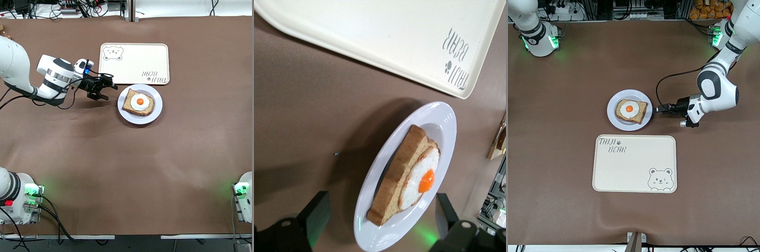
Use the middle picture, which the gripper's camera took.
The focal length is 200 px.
To aim straight at the plate at (383,233), how far up or down in the tool frame should the gripper travel?
The tool-frame vertical offset from the gripper line to the plate at (383,233) comes out to 8.9 centimetres down.

Camera distance of the plate at (383,233)?
The plate at (383,233) lies at roughly 27.4 centimetres from the camera.

